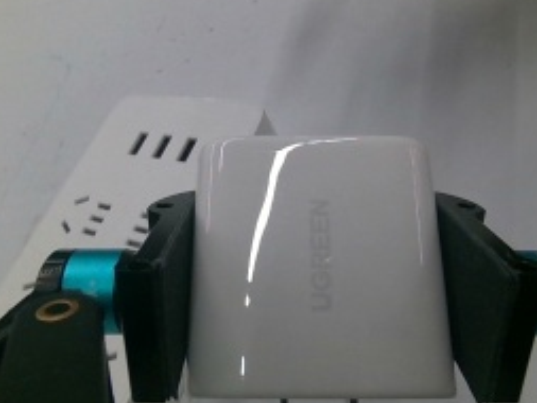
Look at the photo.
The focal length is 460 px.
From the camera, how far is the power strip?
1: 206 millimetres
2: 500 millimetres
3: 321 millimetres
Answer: 1: 206 millimetres
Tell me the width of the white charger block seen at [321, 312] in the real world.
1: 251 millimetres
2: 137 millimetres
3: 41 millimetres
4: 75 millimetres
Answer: 3: 41 millimetres
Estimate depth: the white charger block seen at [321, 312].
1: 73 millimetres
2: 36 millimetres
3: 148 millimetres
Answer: 1: 73 millimetres
